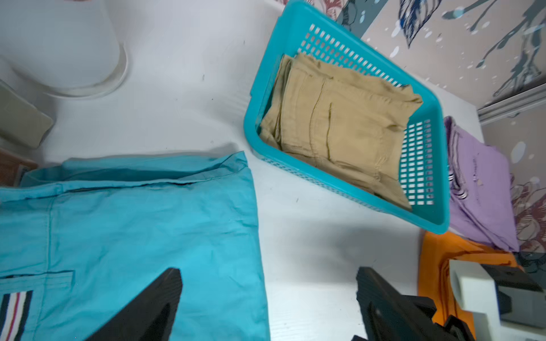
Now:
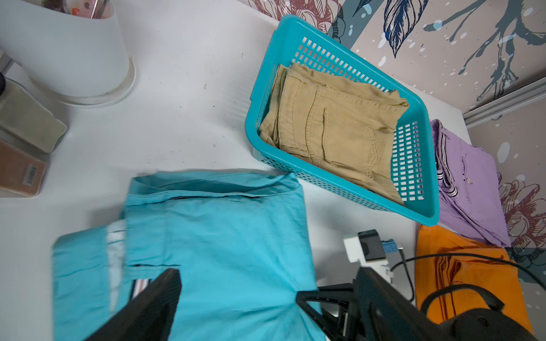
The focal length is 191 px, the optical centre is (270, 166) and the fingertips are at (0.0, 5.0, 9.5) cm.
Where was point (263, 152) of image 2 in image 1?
[260, 151]
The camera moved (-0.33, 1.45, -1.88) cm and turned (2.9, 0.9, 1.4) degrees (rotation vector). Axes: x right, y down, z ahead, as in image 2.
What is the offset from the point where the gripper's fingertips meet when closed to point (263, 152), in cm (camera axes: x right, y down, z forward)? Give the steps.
Match in image 1: (260, 151)
Lens distortion: small
With the camera's turn undone = (260, 151) rotated by (-2.9, -0.9, -1.4) degrees = (257, 161)
Shift in y = 161 - 152 = 9 px, too small to triangulate
Depth ≈ 23.2 cm
Right of the camera = (x - centre x) · depth / focal length = (263 - 270) · 23.2 / 191 = -0.9 cm
Down from the camera = (y - centre y) · depth / focal length = (152 - 166) · 23.2 / 191 = -1.7 cm
From the fingertips = (right, down, depth) - fingertips = (-0.9, -1.7, 23.2) - (0.0, 5.0, 9.5) = (-0.9, -6.7, 13.7) cm
Between the fingers? no
